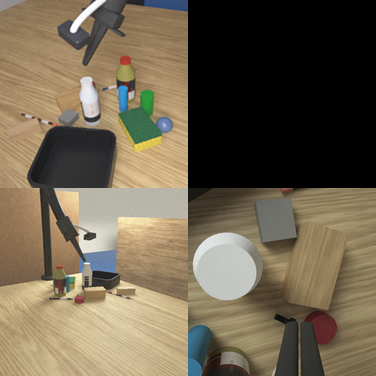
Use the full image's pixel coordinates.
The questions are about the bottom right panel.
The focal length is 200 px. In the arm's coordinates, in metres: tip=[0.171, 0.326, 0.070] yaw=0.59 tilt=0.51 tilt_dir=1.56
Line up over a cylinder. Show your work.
Cylinder: pixel (192, 352)
Going straight down, the gripper lands at: (260, 281)
Gap right in the picture ≈ -0.069 m
Gap up in the picture ≈ -0.050 m
Picture right, in the arm's axes = (cos(yaw), sin(yaw)) = (cos(0.59), sin(0.59)) = (0.831, 0.556)
Picture up, in the arm's axes = (-sin(yaw), cos(yaw)) = (-0.556, 0.831)
Move = gap right · picture right + gap up · picture up = -0.069 · (0.831, 0.556) + (-0.050) · (-0.556, 0.831) = (-0.030, -0.080) m
New position = tip + move = (0.171, 0.326) + (-0.030, -0.080) = (0.141, 0.246) m
Length of the move = √((-0.030)² + (-0.080)²) = 0.085 m
Lined up to begin with (within 0.02 m)? 0.085 ≥ 0.02, so no
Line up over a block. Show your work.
Block: pixel (313, 265)
Going straight down, the gripper lands at: (260, 281)
Gap right in the picture ≈ 0.055 m
Gap up in the picture ≈ 0.022 m
Picture right, in the arm's axes = (cos(yaw), sin(yaw)) = (cos(0.59), sin(0.59)) = (0.831, 0.556)
Picture up, in the arm's axes = (-sin(yaw), cos(yaw)) = (-0.556, 0.831)
Move = gap right · picture right + gap up · picture up = 0.055 · (0.831, 0.556) + 0.022 · (-0.556, 0.831) = (0.033, 0.049) m
New position = tip + move = (0.171, 0.326) + (0.033, 0.049) = (0.204, 0.375) m
Length of the move = √(0.033² + 0.049²) = 0.059 m
Lined up to begin with (within 0.02 m)? 0.059 ≥ 0.02, so no
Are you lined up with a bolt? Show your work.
Bolt: pixel (283, 319)
Going straight down, the gripper lands at: (260, 281)
Gap right in the picture ≈ 0.026 m
Gap up in the picture ≈ -0.049 m
Picture right, in the arm's axes = (cos(yaw), sin(yaw)) = (cos(0.59), sin(0.59)) = (0.831, 0.556)
Picture up, in the arm's axes = (-sin(yaw), cos(yaw)) = (-0.556, 0.831)
Move = gap right · picture right + gap up · picture up = 0.026 · (0.831, 0.556) + (-0.049) · (-0.556, 0.831) = (0.049, -0.026) m
New position = tip + move = (0.171, 0.326) + (0.049, -0.026) = (0.220, 0.300) m
Length of the move = √(0.049² + (-0.026)²) = 0.055 m
Lined up (within 0.02 m)? 0.055 ≥ 0.02, so no
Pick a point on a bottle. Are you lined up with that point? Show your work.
Bottle: pixel (227, 266)
Going straight down, the gripper lands at: (260, 281)
Gap right in the picture ≈ -0.033 m
Gap up in the picture ≈ 0.031 m
Picture right, in the arm's axes = (cos(yaw), sin(yaw)) = (cos(0.59), sin(0.59)) = (0.831, 0.556)
Picture up, in the arm's axes = (-sin(yaw), cos(yaw)) = (-0.556, 0.831)
Move = gap right · picture right + gap up · picture up = -0.033 · (0.831, 0.556) + 0.031 · (-0.556, 0.831) = (-0.045, 0.007) m
New position = tip + move = (0.171, 0.326) + (-0.045, 0.007) = (0.126, 0.333) m
Length of the move = √((-0.045)² + 0.007²) = 0.046 m
Lined up (within 0.02 m)? 0.046 ≥ 0.02, so no
